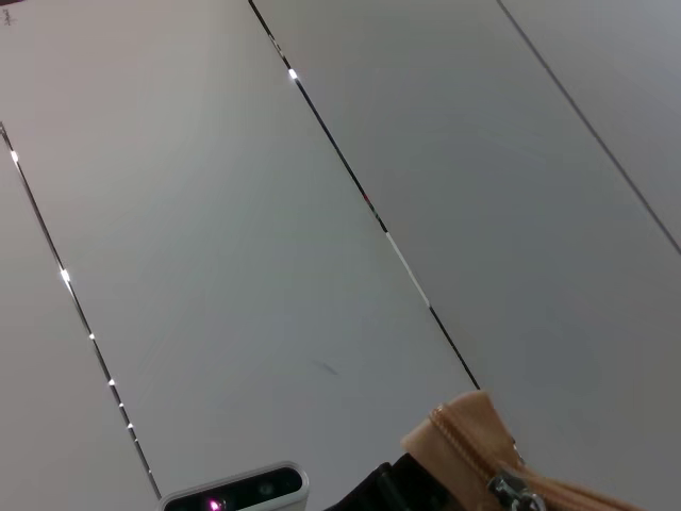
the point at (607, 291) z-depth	0.639 m
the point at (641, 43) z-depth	0.619 m
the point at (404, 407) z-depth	0.811 m
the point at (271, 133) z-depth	0.938 m
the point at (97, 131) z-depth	0.890 m
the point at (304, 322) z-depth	0.828 m
